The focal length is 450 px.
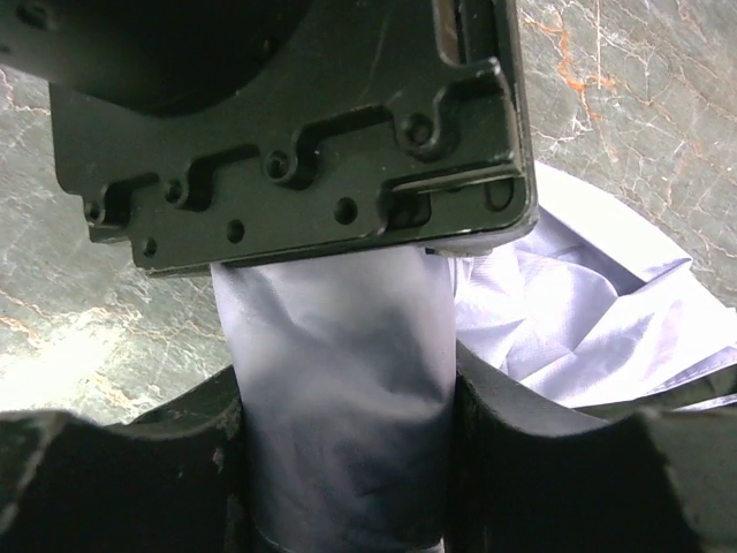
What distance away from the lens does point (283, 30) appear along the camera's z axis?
59 mm

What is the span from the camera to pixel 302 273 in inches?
3.13

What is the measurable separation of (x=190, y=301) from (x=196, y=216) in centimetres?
8.5

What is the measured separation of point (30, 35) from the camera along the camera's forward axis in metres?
0.046

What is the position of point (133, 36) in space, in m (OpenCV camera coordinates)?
(-0.026, -0.027, 0.049)

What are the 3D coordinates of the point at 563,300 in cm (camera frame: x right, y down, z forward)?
(7.5, 0.8, 17.1)

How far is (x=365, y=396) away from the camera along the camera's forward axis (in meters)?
0.084

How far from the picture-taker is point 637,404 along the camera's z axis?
173 millimetres

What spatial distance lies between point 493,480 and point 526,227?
4.0 centimetres

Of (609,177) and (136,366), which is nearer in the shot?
(136,366)

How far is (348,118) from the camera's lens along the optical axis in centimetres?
5.8

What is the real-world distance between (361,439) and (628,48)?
0.756 ft

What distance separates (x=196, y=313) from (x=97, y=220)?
77 mm

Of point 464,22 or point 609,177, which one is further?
point 609,177

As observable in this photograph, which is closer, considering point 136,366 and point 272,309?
point 272,309

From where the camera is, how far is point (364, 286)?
7.9 centimetres

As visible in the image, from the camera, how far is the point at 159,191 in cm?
7.7

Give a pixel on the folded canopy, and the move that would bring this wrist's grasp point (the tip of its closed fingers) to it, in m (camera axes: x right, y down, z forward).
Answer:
(340, 379), offset (-0.003, 0.001, -0.066)
